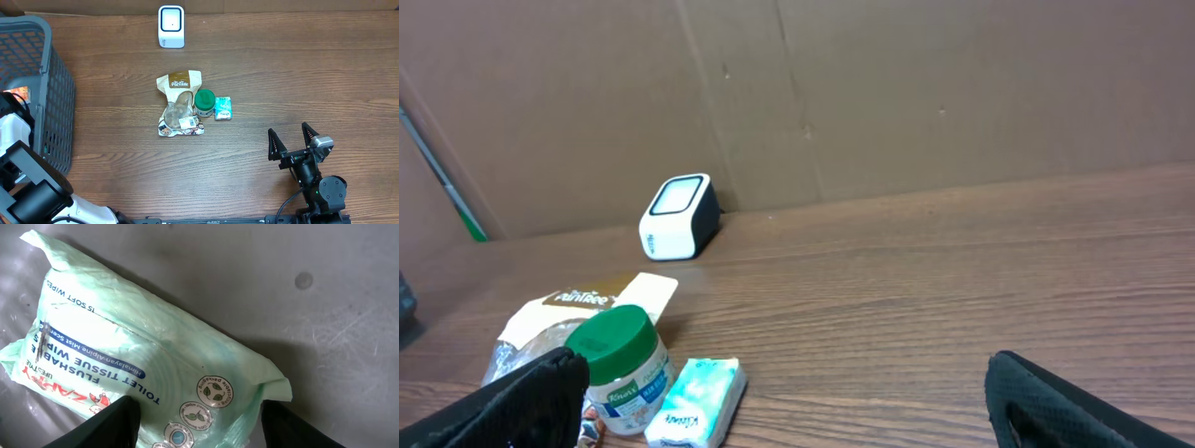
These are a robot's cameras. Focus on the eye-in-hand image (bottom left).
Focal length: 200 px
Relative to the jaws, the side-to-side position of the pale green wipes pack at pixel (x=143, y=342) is 2.3 centimeters to the left.
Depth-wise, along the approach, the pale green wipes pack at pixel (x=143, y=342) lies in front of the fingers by 0.6 centimeters.
